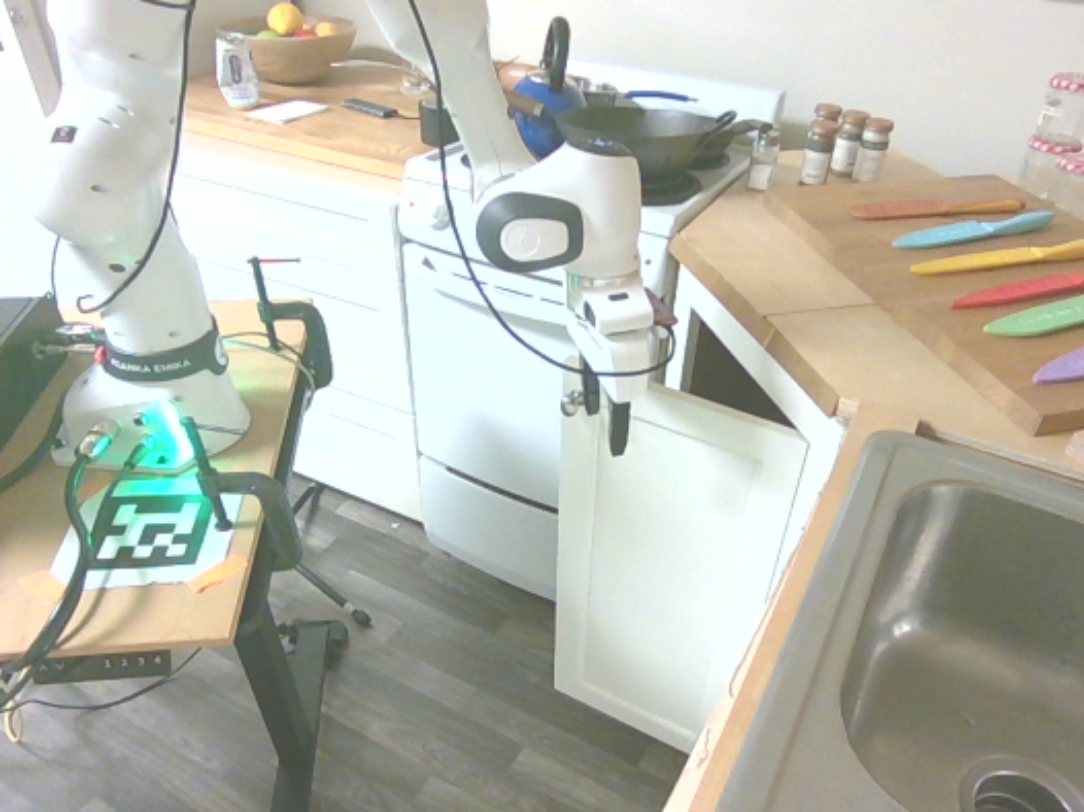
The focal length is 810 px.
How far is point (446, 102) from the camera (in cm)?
84.6
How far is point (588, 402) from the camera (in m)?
1.04
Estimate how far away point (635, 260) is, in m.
0.87
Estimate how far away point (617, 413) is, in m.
0.94
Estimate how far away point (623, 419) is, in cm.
95.1
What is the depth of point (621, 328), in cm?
84.9
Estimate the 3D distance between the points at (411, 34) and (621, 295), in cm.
31.6
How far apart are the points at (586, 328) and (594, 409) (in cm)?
13.2
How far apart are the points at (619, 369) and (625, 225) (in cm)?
14.9
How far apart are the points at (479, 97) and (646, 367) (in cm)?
33.2
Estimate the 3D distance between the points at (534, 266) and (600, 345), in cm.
12.5
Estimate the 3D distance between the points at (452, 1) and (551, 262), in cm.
25.0
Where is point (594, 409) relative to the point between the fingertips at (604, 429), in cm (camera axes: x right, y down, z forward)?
-1.2, -2.7, 2.8
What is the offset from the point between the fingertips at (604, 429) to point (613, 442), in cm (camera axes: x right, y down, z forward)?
0.8, 1.6, -4.8
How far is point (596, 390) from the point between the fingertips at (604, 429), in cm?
5.3
